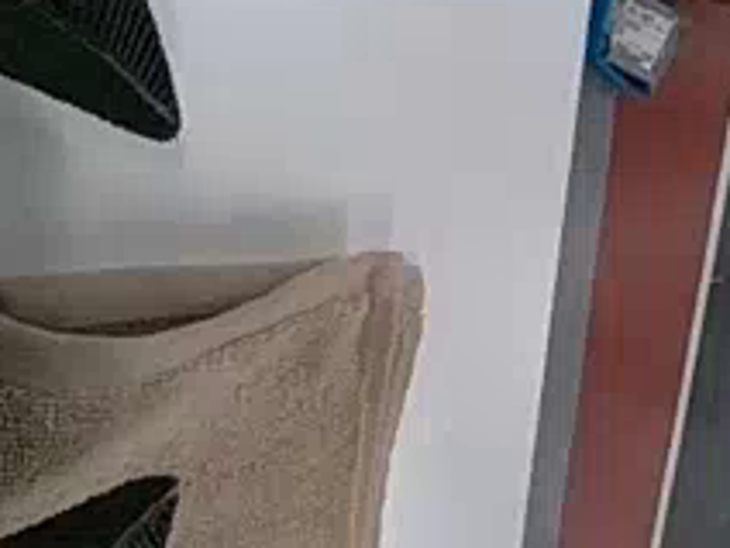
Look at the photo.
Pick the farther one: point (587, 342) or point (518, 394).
point (587, 342)
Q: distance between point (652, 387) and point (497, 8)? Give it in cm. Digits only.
273.1
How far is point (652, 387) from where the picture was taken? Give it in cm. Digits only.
275.6
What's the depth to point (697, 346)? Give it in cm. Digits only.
296.6
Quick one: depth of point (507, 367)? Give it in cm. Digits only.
36.1
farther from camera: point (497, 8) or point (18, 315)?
point (497, 8)
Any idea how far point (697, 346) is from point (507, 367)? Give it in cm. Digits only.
293.1
